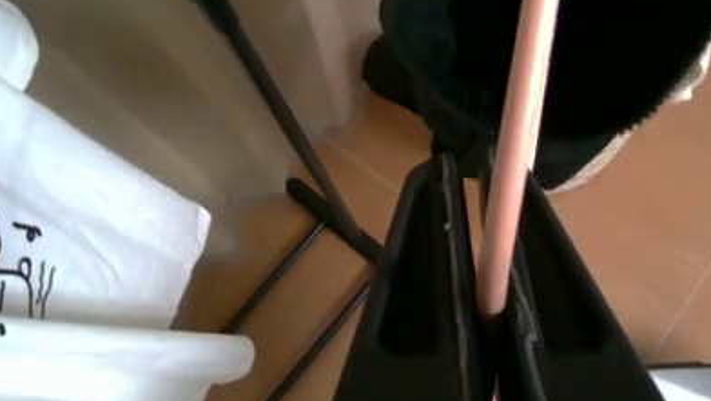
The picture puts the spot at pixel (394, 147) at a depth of 1.30 m.
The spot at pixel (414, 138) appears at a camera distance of 1.30 m.
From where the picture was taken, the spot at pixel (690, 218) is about 1.17 m away.
